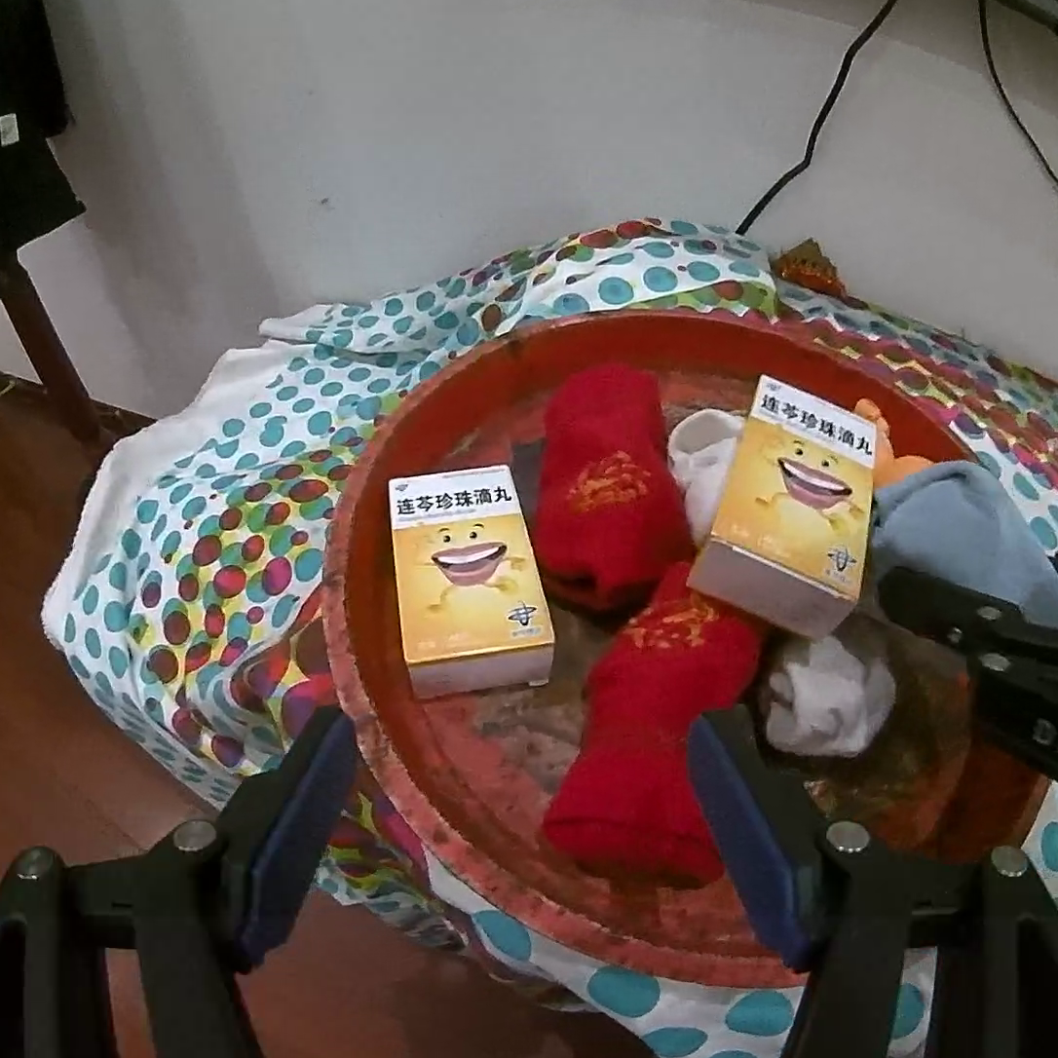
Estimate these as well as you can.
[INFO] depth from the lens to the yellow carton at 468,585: 21 cm
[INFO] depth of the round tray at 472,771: 20 cm
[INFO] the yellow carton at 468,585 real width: 5 cm
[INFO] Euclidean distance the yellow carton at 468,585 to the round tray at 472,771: 6 cm
